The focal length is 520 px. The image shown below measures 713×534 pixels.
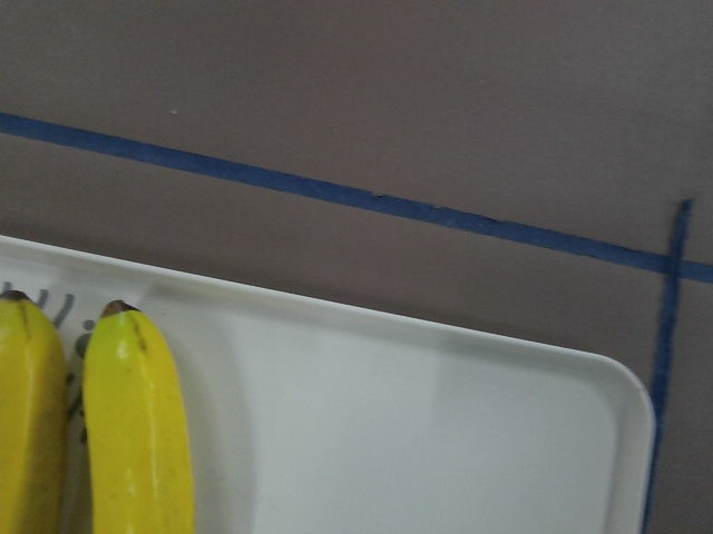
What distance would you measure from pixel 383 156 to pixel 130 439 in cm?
16.5

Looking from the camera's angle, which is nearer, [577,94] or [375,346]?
[375,346]

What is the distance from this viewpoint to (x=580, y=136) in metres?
0.263

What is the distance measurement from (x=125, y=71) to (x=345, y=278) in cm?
14.8

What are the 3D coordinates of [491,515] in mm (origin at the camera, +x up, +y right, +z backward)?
(-109, 60, -229)

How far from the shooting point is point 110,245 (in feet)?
0.781

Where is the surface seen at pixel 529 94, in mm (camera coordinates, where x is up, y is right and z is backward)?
(90, 88, -264)

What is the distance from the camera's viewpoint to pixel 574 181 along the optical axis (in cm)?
25.9

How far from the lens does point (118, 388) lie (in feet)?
0.607

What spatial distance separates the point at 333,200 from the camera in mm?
249

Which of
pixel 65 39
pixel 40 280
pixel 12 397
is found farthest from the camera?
pixel 65 39

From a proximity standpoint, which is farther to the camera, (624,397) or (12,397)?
(624,397)

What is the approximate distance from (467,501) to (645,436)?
8.8 centimetres

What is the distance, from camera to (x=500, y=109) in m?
0.262

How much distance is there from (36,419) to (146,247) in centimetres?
8.5

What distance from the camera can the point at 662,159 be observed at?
0.865ft

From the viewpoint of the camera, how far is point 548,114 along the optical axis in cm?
26.3

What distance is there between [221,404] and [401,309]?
9.1cm

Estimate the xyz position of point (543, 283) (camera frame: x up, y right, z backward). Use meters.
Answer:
(-0.006, 0.090, -0.249)

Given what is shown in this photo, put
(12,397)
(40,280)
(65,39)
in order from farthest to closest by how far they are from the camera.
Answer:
(65,39) → (40,280) → (12,397)

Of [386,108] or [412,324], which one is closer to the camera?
[412,324]

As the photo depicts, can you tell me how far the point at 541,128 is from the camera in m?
0.262

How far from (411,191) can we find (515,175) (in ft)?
0.173
